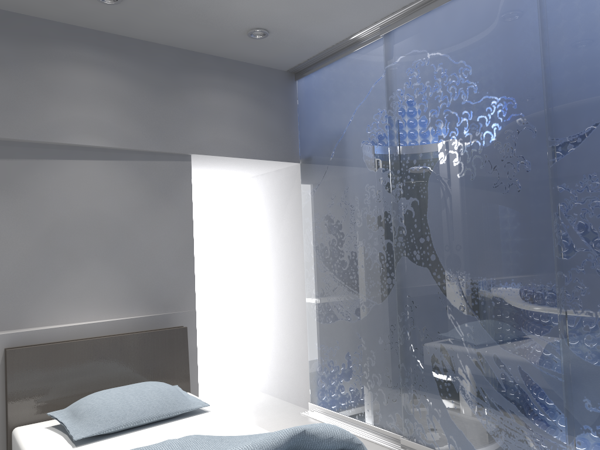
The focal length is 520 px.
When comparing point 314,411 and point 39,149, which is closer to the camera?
point 39,149

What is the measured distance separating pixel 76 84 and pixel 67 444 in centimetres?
208

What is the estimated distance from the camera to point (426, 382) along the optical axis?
3131mm

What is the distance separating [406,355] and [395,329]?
0.60ft

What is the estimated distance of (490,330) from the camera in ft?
9.10

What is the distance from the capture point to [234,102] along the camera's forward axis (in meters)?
3.91

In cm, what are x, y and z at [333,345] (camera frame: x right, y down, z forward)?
(25, 90, 389)

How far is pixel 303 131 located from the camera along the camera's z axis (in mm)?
4187

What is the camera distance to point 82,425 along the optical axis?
250 cm

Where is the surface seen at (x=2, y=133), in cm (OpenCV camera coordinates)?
(-170, -52, 296)

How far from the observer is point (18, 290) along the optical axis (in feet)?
9.91

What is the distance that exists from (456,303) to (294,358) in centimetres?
181

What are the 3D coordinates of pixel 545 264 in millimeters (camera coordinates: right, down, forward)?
(1192, 192, 2525)

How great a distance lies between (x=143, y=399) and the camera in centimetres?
271

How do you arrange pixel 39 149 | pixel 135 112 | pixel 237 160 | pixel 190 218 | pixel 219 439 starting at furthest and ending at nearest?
pixel 237 160 > pixel 190 218 > pixel 135 112 > pixel 39 149 > pixel 219 439

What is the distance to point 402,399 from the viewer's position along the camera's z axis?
3292 mm

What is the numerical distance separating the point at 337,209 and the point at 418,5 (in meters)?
1.47

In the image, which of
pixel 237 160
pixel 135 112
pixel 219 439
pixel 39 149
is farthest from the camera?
pixel 237 160

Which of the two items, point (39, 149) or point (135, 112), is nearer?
point (39, 149)

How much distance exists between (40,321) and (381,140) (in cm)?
240

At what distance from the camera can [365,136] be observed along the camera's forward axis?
359 centimetres

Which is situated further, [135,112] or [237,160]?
[237,160]

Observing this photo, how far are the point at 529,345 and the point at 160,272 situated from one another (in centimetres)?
230
